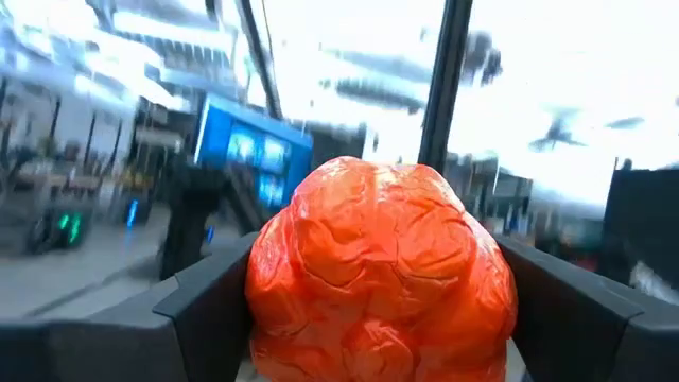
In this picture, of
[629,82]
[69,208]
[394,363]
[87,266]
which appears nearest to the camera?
[394,363]

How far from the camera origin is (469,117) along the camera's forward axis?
370.6 cm

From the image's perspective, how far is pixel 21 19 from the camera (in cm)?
371.6

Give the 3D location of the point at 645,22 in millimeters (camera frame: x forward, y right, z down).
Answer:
(2834, 2521, -1425)

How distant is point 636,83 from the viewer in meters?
3.082

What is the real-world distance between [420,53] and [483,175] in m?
1.512

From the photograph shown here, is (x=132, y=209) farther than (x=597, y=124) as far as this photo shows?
Yes

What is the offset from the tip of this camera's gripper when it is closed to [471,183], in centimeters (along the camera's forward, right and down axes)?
(383.0, 147.3, -14.6)

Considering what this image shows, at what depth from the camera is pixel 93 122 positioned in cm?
430.6

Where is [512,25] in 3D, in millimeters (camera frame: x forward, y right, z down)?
(3180, 1593, -1571)

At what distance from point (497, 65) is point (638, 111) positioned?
1.340m

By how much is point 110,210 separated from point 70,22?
90.09 inches

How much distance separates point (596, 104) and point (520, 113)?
0.665m

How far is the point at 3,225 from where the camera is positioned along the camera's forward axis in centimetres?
370.0

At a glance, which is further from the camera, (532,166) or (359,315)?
(532,166)

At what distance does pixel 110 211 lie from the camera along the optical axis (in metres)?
4.508

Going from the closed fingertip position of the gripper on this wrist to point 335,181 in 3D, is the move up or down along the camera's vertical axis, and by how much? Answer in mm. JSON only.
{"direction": "up", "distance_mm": 22}

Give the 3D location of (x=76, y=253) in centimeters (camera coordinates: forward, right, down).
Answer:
(389.6, -304.4, 67.6)

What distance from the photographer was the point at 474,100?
361.7cm

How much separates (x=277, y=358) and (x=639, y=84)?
13.630 feet

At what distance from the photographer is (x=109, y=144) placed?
444.9 cm

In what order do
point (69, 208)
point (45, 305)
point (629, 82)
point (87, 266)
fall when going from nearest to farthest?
point (45, 305) < point (629, 82) < point (87, 266) < point (69, 208)

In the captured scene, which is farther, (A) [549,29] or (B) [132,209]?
(B) [132,209]

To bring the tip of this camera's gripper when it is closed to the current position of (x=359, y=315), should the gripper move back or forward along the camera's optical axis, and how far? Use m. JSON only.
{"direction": "back", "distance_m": 0.032}

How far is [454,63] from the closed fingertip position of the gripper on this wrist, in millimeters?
465

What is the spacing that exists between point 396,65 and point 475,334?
3.876 m

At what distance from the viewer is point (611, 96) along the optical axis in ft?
10.537
